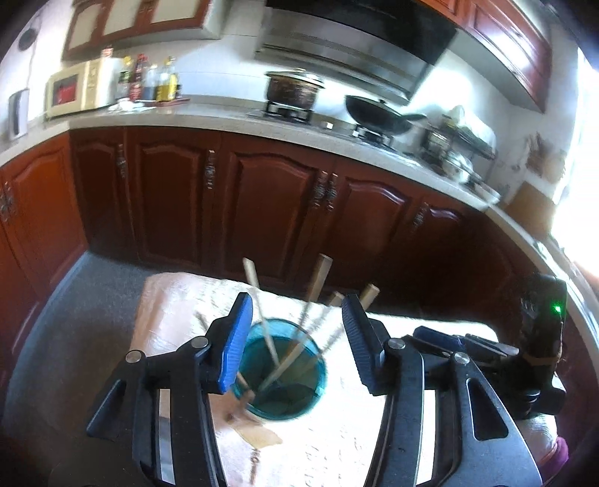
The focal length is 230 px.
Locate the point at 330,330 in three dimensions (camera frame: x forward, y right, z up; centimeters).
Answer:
(41.8, 6.6, -16.1)

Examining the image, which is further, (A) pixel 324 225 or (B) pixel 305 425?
(A) pixel 324 225

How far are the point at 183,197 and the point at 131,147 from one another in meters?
0.32

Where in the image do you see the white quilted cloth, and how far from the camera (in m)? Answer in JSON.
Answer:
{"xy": [337, 441], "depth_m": 0.275}

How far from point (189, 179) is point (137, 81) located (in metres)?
0.71

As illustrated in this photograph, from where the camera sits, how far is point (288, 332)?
291 mm

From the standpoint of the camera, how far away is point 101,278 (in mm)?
907

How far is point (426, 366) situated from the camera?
6.7 centimetres

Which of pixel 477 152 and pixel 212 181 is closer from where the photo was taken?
pixel 212 181

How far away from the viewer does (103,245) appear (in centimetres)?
93.5

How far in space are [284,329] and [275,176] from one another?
624mm

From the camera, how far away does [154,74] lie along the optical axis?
29.85 inches

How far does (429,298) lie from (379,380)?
1.45 metres

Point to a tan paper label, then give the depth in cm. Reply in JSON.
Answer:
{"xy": [258, 436], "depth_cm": 26.0}

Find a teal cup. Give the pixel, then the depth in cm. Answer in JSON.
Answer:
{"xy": [279, 390], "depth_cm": 25.8}

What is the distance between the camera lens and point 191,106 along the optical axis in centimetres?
81.8

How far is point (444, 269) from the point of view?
3.682 ft

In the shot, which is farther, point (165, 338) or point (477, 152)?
point (477, 152)

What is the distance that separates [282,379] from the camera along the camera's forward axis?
0.875 ft

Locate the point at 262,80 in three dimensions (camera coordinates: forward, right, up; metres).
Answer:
(1.049, -0.184, 0.927)
